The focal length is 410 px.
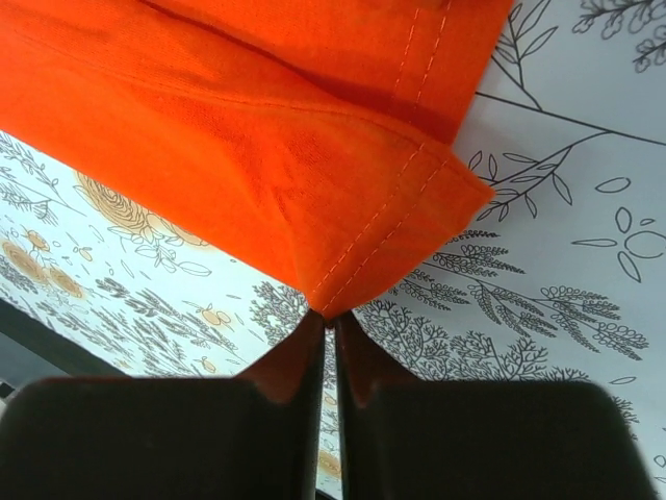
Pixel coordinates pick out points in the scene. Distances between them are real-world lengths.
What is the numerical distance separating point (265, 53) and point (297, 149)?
0.026 meters

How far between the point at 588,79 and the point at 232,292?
0.157 metres

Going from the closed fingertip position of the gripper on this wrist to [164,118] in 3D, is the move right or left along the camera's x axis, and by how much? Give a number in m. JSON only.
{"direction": "left", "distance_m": 0.052}

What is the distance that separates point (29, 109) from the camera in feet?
0.518

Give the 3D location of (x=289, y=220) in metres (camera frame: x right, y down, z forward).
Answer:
(-0.014, -0.011, 0.129)

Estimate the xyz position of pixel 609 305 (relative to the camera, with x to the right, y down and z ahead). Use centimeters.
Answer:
(7.4, 1.4, 10.8)

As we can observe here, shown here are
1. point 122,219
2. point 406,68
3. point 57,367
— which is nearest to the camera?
point 406,68

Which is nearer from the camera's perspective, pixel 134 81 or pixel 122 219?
pixel 134 81

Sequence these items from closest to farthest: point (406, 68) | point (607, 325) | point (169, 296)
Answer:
point (406, 68) → point (607, 325) → point (169, 296)

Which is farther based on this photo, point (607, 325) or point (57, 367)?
point (57, 367)

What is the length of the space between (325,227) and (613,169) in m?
0.074

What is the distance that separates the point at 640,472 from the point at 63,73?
0.576ft

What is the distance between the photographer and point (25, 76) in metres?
0.148

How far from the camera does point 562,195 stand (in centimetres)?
9.6

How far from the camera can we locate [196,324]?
9.12 inches

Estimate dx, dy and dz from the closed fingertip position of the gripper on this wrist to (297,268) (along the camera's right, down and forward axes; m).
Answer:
(-0.011, -0.015, -0.013)

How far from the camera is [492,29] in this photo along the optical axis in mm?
80

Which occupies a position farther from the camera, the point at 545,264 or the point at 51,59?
the point at 51,59

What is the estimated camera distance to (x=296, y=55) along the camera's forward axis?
0.333 feet

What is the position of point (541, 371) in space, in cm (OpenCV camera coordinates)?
(6.9, 3.9, 13.5)

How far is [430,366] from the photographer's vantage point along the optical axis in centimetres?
16.0

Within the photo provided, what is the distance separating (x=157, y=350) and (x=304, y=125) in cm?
23.7

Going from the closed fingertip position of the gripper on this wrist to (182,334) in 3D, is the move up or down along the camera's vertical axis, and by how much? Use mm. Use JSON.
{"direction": "down", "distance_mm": 30}

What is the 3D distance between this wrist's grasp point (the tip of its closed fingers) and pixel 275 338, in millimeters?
62

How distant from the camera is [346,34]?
93mm

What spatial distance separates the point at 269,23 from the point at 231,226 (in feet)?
0.235

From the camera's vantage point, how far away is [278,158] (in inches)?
4.70
